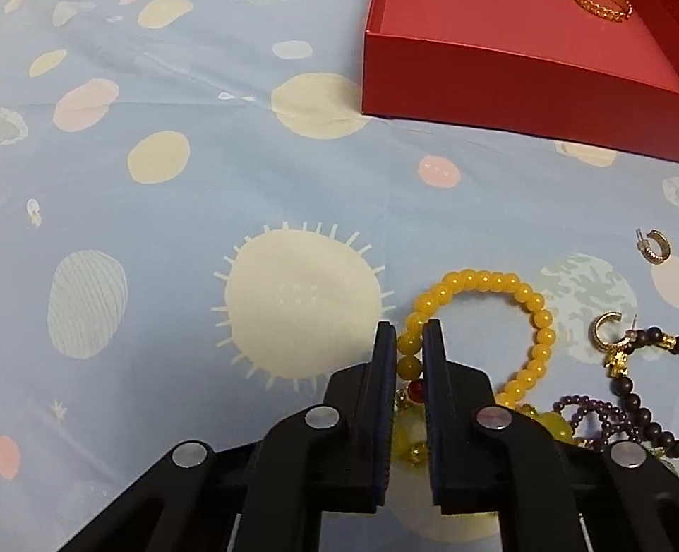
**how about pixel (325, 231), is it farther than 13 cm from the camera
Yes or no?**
Yes

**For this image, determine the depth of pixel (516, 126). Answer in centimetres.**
19.5

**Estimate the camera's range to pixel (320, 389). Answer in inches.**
5.9

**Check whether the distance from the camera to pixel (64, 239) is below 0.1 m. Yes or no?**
No

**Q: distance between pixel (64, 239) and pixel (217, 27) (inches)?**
6.6

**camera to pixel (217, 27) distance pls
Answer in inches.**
9.6

